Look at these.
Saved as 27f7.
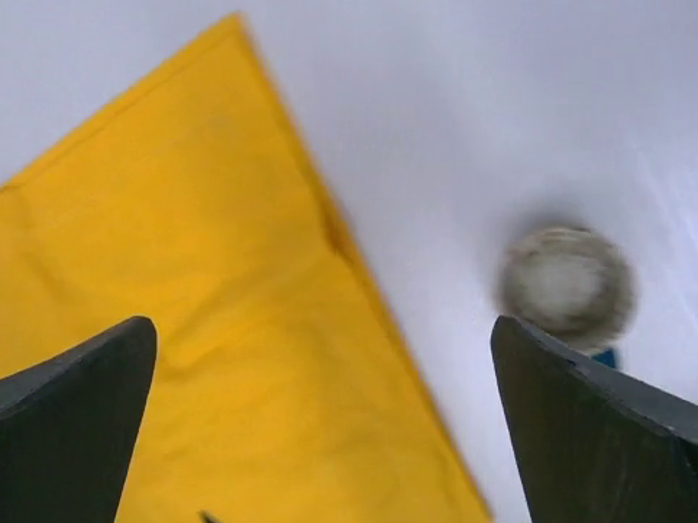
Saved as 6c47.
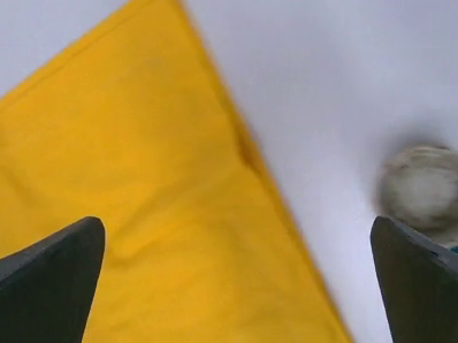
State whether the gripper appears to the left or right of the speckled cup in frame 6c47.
left
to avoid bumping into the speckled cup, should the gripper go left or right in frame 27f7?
left
